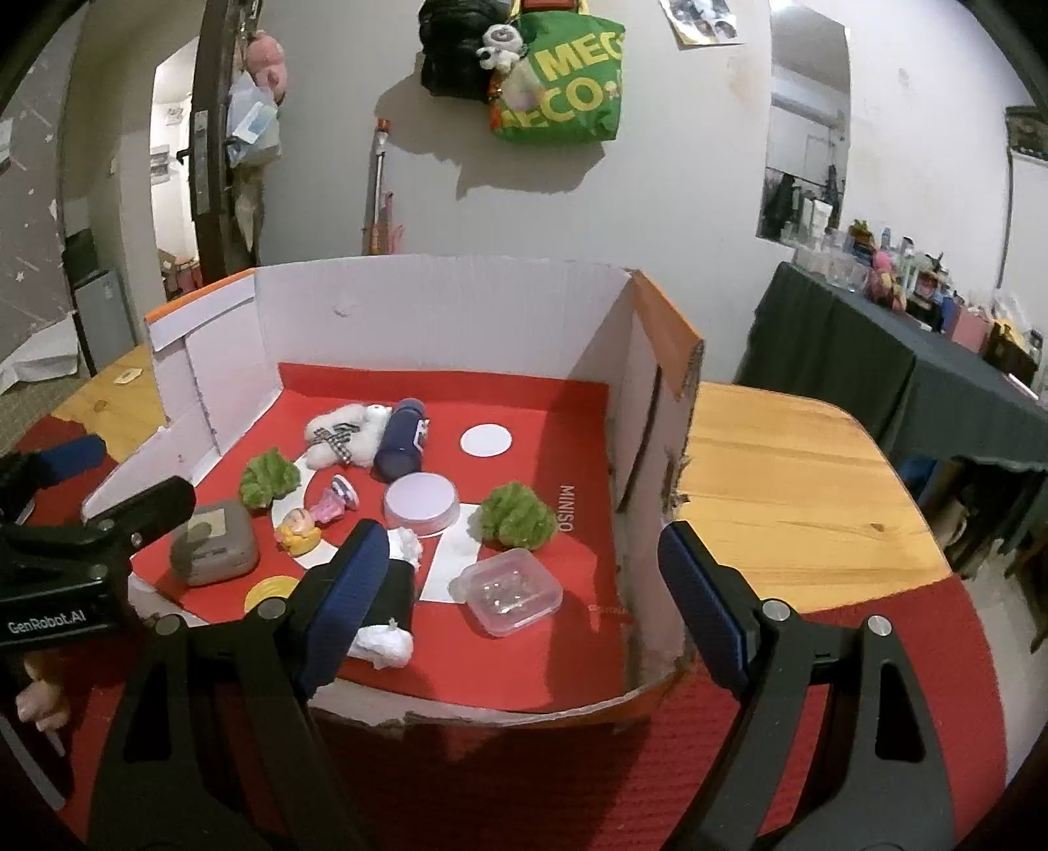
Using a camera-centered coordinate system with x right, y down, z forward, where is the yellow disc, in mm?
(-97, 67, 131)
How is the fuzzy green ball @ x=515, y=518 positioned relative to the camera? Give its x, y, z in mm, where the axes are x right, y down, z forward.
(-2, 41, 162)
